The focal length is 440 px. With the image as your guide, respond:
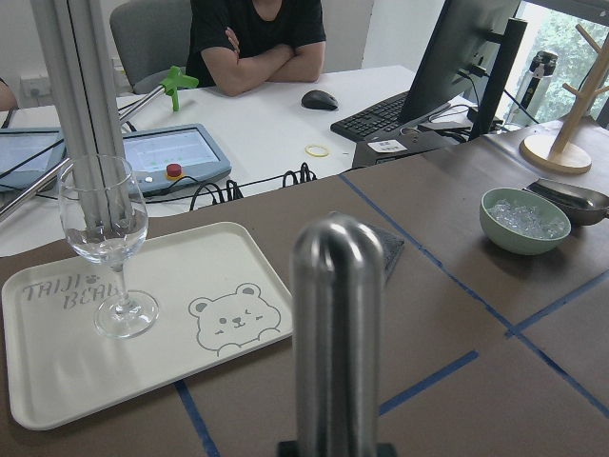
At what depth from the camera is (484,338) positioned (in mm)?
550

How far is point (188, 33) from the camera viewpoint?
5.276ft

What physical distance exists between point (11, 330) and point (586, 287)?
75.0 centimetres

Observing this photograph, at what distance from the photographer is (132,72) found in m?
1.524

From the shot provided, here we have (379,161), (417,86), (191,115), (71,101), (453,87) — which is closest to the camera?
(71,101)

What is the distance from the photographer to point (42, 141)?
3.106ft

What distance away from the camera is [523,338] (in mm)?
557

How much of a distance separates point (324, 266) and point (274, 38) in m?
1.415

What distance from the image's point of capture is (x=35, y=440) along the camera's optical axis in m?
0.400

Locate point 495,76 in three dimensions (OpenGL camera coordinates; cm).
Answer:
(44.0, 35.7, -102.3)

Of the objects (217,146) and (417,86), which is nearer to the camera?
(417,86)

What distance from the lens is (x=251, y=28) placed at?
133.0 cm

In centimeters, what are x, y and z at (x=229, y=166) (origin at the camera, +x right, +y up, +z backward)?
(-15.9, 13.8, -93.7)

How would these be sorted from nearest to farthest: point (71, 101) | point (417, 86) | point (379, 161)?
point (71, 101)
point (417, 86)
point (379, 161)

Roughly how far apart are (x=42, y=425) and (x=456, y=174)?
763mm

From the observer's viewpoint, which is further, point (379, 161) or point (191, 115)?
point (191, 115)

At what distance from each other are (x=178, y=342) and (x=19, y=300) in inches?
7.80

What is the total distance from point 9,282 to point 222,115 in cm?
76.8

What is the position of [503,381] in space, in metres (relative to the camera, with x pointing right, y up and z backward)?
(0.227, -0.171, -0.504)

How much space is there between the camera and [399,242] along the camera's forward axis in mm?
659

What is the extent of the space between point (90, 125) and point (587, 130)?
3.740ft

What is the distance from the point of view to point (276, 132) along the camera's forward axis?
45.07 inches

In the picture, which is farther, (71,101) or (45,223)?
(45,223)
